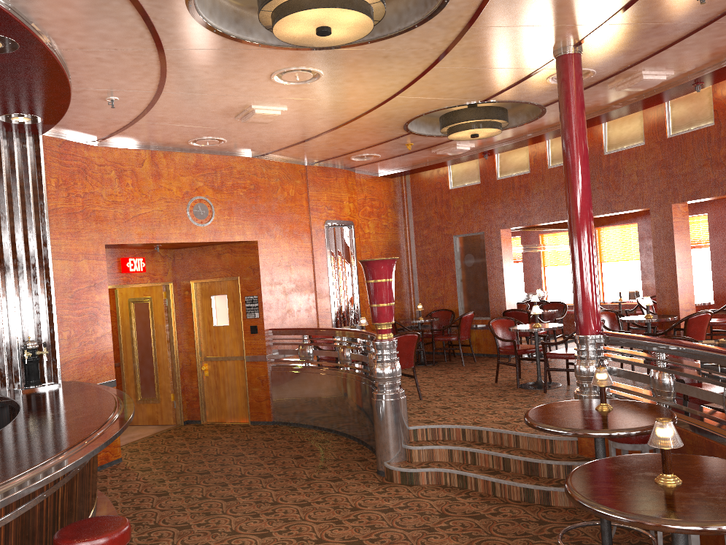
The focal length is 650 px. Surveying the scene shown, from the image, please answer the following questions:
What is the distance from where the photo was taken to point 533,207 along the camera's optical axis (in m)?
9.77

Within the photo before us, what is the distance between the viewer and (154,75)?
206 inches

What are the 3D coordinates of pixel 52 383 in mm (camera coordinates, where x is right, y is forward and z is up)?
(-3014, 6269, -1079)

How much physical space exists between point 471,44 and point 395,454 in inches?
142

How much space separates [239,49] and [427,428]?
12.3 feet

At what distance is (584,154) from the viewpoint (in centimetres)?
528

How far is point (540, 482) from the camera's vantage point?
201 inches

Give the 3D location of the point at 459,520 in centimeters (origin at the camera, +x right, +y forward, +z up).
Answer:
(72, 480, -185)

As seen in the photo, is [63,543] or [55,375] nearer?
[63,543]

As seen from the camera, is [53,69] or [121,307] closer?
[53,69]

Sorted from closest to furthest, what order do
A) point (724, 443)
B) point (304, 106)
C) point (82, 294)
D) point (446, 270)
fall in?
point (724, 443)
point (304, 106)
point (82, 294)
point (446, 270)

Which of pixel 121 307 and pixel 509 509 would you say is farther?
pixel 121 307

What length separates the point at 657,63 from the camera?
5930 mm

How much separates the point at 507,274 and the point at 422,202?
2.12 metres

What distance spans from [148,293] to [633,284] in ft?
27.0

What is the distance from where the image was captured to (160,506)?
5.64 metres

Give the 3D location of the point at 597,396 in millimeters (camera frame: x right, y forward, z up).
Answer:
(1899, 5212, -1000)

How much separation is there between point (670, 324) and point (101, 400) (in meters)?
6.46

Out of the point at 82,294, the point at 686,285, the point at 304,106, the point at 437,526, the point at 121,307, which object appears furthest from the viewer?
the point at 121,307

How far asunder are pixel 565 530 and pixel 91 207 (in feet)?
19.0

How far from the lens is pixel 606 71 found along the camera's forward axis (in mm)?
6062

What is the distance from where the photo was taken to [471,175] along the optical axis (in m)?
10.7

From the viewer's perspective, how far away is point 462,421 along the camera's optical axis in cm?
625
